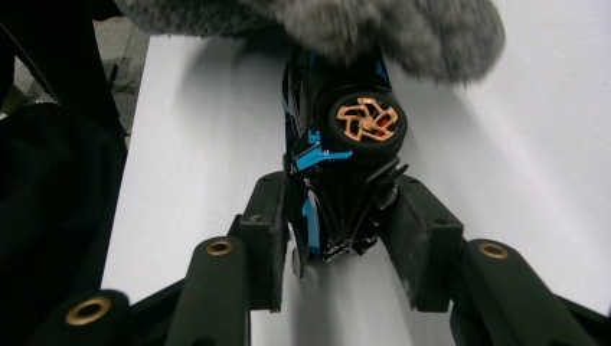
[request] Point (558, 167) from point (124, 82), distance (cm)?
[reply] 139.4 centimeters
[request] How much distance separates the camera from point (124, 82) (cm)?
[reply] 121.7 centimeters
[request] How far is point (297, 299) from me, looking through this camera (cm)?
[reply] 12.2 centimeters
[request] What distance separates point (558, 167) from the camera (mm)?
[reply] 154 millimeters
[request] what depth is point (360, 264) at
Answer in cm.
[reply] 12.9 centimeters
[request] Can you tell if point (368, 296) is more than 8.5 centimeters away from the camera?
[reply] yes
